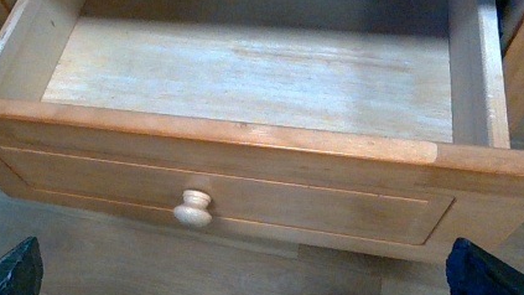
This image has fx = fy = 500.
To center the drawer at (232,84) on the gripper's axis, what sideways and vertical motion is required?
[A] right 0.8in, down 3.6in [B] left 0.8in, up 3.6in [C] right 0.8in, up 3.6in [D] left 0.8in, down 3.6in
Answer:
[A] right 0.8in, down 3.6in
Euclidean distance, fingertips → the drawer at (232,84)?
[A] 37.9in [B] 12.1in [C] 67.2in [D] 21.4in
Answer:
[B] 12.1in
